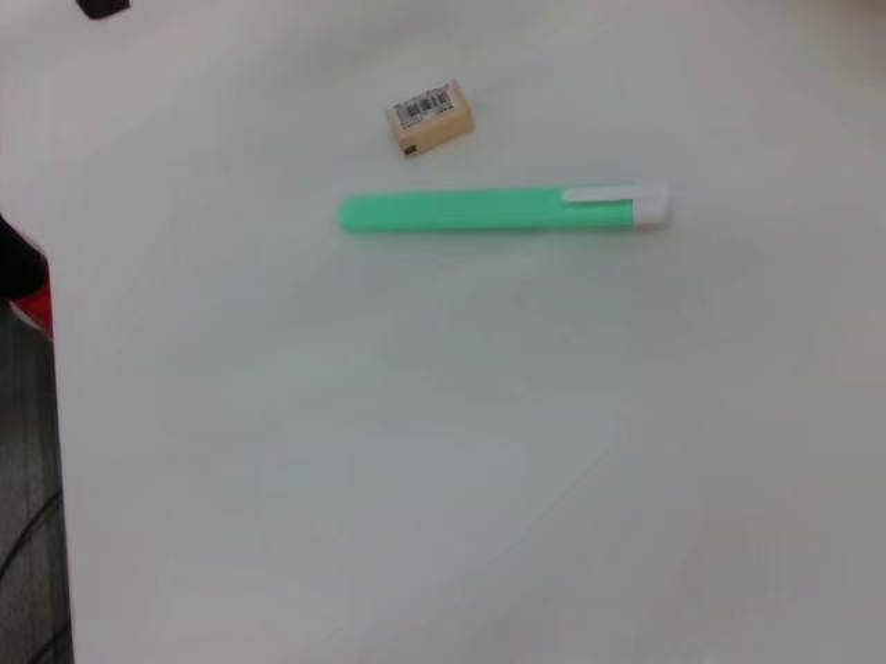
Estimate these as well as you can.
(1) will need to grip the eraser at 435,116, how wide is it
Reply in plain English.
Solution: Looks like 2.2 centimeters.
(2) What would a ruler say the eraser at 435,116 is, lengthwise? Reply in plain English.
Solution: I'd guess 3.2 centimeters.
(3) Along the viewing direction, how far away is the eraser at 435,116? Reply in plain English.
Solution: Its depth is about 34.0 centimeters.
